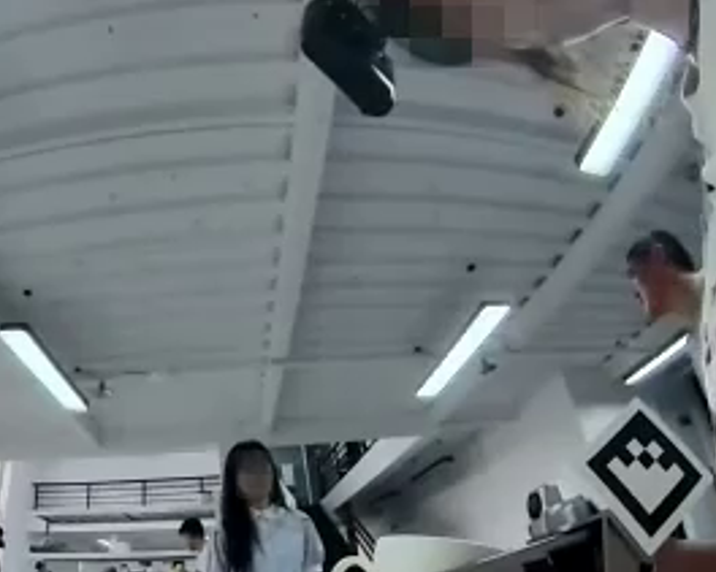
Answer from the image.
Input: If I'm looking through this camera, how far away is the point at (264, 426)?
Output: roughly 4.307 meters
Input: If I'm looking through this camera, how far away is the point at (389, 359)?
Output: roughly 3.649 meters
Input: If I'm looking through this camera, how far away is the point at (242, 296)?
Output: roughly 2.790 meters
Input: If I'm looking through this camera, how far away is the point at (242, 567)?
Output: roughly 1.203 meters
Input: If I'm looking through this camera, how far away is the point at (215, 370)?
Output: roughly 3.087 meters
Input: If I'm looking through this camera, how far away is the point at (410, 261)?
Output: roughly 2.959 meters
